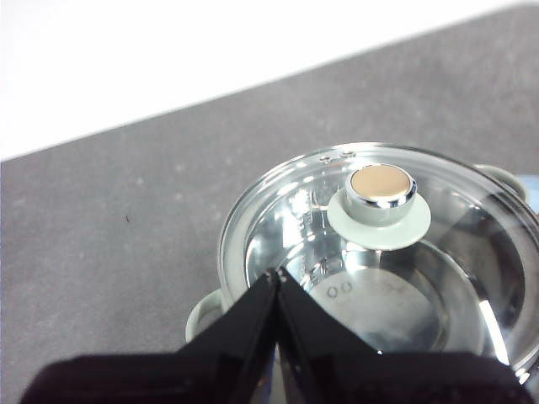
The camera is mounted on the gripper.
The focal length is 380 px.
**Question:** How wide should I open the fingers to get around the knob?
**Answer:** 2.3 inches

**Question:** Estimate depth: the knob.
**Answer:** 9.6 inches

